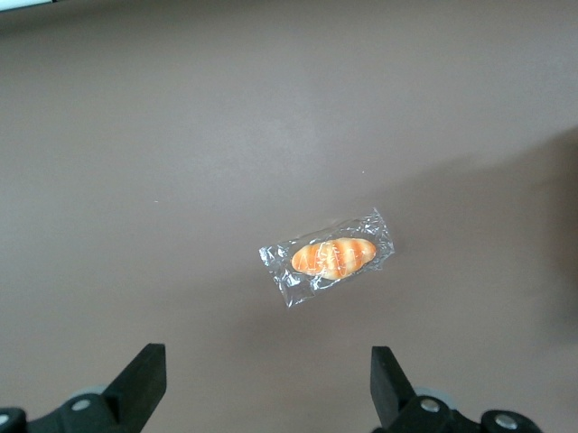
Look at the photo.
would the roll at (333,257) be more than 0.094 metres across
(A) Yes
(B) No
B
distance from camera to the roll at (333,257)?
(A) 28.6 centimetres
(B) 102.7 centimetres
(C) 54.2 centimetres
C
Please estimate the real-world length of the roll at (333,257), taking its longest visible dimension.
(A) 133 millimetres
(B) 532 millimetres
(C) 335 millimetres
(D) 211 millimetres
A
